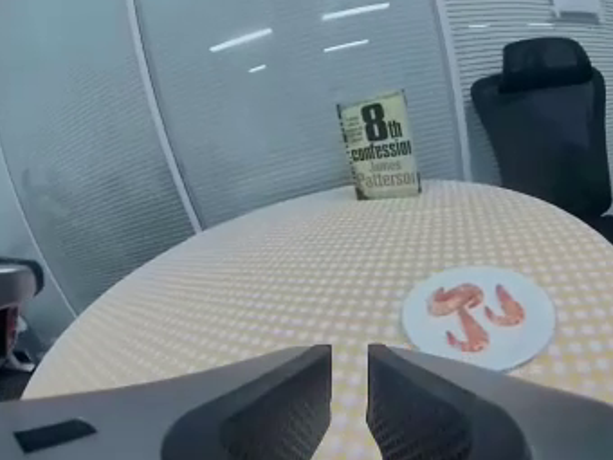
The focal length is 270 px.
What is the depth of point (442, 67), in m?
0.894
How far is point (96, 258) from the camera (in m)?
1.040
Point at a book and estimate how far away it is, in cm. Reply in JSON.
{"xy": [379, 147], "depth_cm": 64.1}
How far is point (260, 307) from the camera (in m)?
0.370
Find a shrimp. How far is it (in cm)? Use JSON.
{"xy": [471, 341], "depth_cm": 22.9}
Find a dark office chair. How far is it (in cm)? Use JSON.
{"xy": [559, 136], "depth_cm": 80.2}
